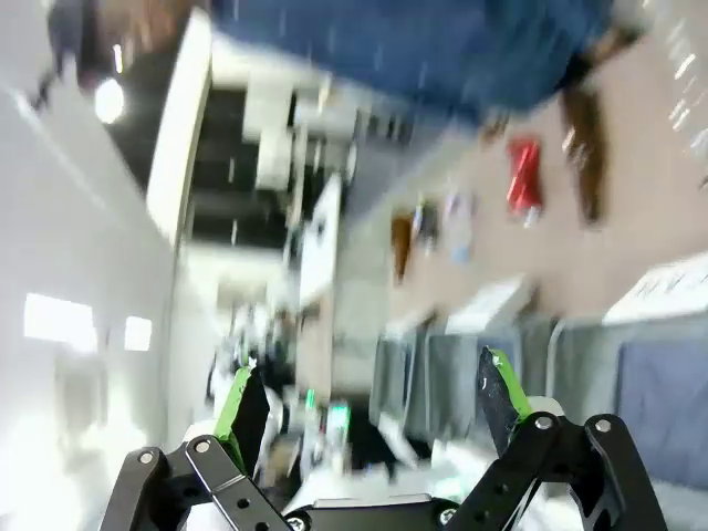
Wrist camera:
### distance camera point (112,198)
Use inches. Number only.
118.0

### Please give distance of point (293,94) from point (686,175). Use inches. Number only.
225.9

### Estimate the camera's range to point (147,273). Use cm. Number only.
409.8

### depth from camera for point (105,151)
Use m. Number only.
2.745

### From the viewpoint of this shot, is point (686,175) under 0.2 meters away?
no

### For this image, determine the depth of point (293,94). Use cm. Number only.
537.0

